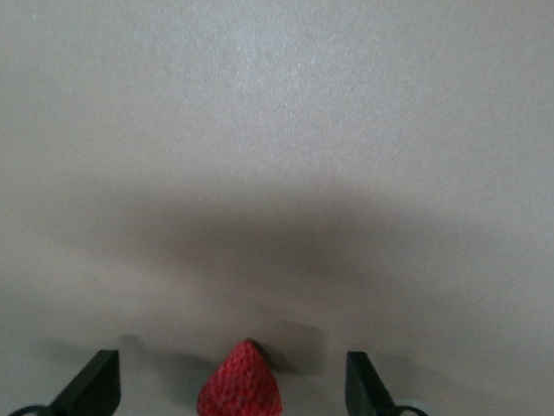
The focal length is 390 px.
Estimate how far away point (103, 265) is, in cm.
15.7
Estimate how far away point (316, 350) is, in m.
0.157
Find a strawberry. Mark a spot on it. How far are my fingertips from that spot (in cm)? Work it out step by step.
Where the fingertips would meet: at (233, 360), depth ≈ 16.4 cm
Strawberry: at (240, 400), depth ≈ 13.9 cm
Forward = object depth - fingertip depth = 13.9 - 16.4 = -2.5 cm
Right of the fingertips ≈ 0.4 cm
Down from the fingertips ≈ 0.5 cm
Straight-line distance = √(forward² + right² + down²) = √((-2.5)² + 0.4² + 0.5²) = 2.6 cm
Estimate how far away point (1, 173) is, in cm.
15.4
